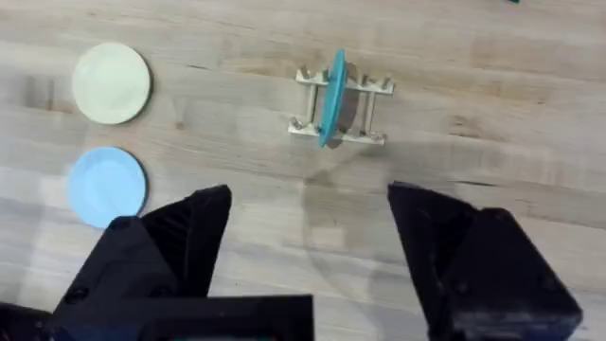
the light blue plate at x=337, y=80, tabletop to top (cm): 11.6
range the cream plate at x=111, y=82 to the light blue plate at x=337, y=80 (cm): 34.1
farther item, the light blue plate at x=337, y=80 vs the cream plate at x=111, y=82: cream plate
